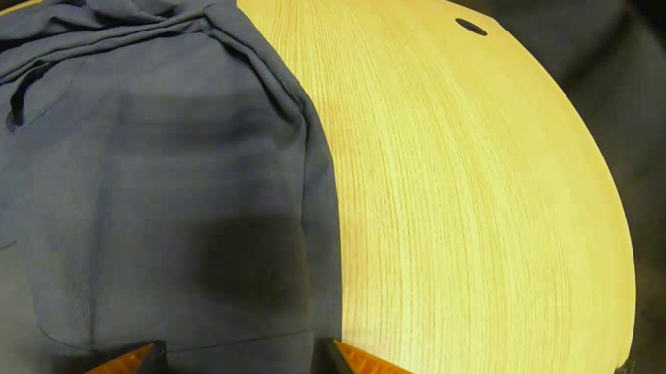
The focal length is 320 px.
Q: Tell me the distance from the viewpoint to the garment at column 121, row 172.
A: It's 0.147 metres away.
Q: Does the spot at pixel column 303, row 25 or the spot at pixel column 377, row 142 sit farther from the camera?
A: It's the spot at pixel column 303, row 25.
Q: How far is the spot at pixel column 110, row 28 from where the picture was taken?
A: 0.213 metres, roughly.
Q: depth from camera for the spot at pixel column 7, row 140
A: I'd say 0.134 metres.
Q: what depth is the spot at pixel column 495, row 140 at
A: 0.261 metres.
Q: Estimate depth: the spot at pixel column 160, row 289.
A: It's about 0.121 metres away.
Q: Depth of the spot at pixel column 412, row 256 from the viewer?
A: Estimated at 0.176 metres.
